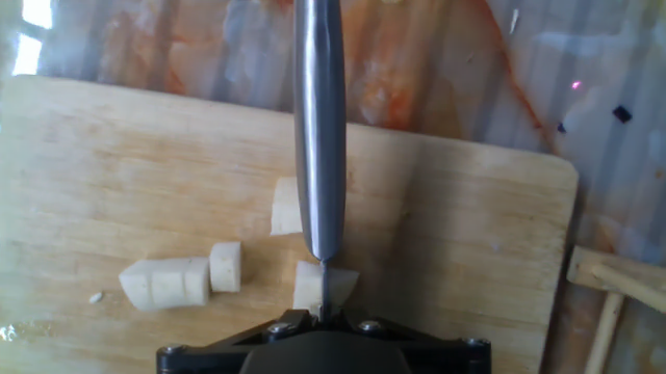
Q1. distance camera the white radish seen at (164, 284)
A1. 24.8cm

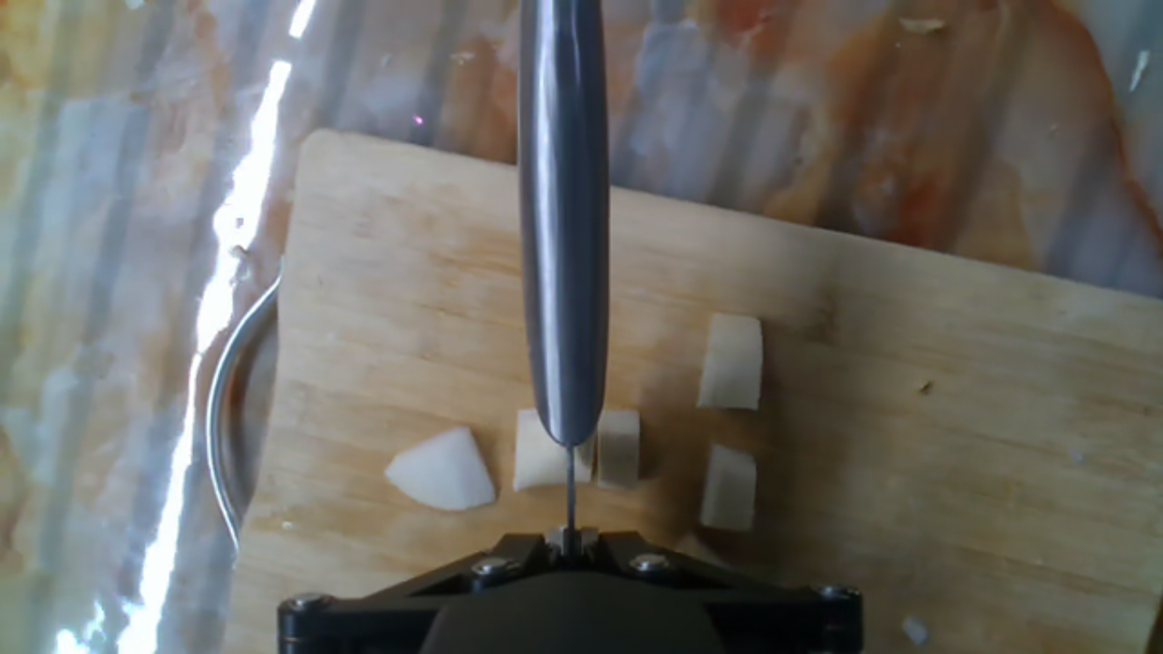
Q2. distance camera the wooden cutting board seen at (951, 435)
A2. 28.5cm

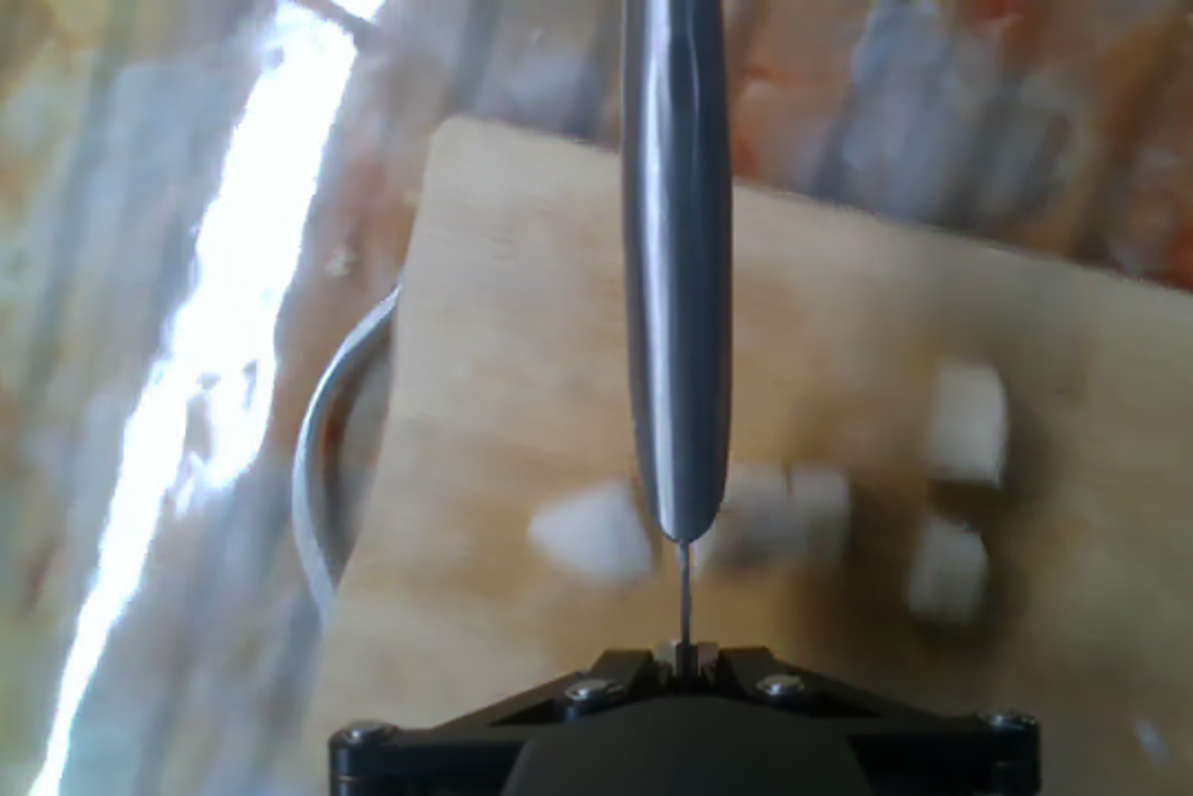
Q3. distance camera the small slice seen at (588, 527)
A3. 31.2cm

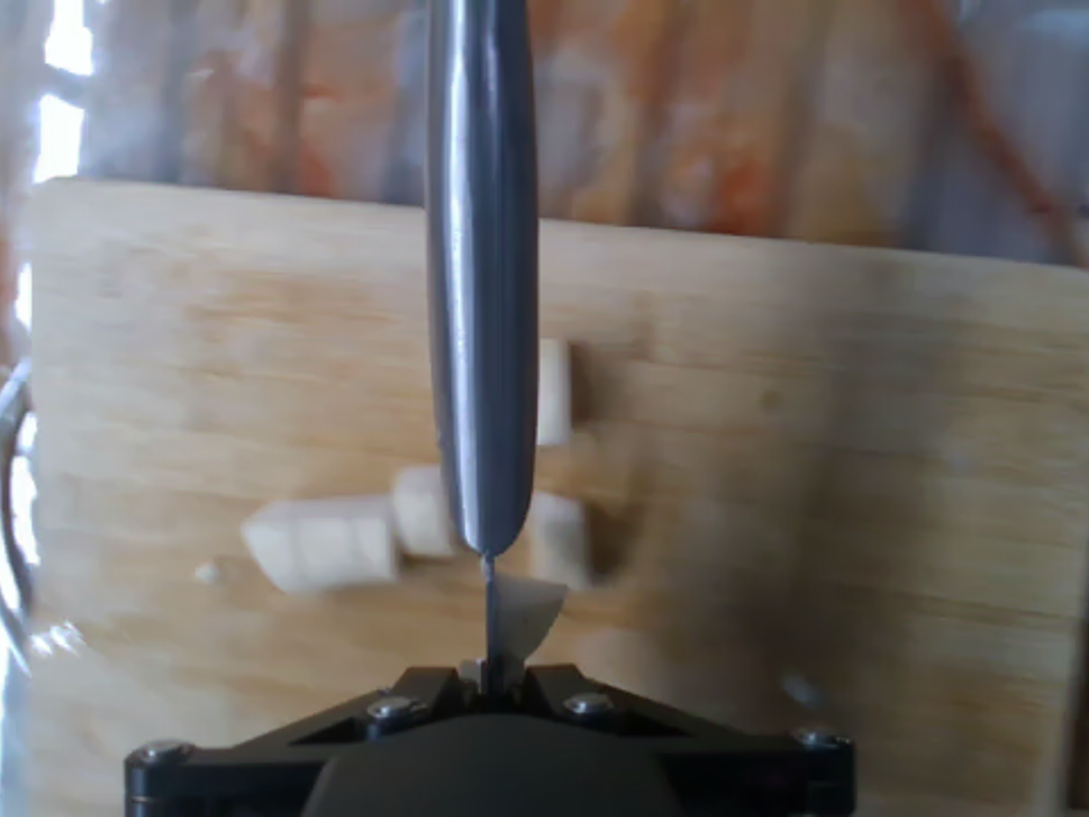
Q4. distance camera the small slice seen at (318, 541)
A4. 30.2cm

